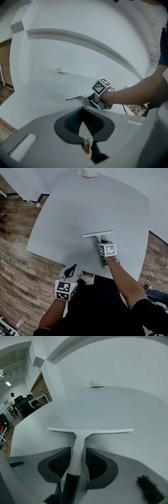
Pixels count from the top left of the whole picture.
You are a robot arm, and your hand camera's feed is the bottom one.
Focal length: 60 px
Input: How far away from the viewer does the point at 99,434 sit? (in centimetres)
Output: 14.3 cm
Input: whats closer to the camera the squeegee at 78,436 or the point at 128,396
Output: The squeegee at 78,436
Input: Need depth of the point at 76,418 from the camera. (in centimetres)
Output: 21.3 cm
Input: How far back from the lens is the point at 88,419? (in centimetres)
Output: 19.7 cm
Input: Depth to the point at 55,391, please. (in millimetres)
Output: 1060 mm
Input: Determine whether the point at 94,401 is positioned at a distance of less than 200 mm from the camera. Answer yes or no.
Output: No
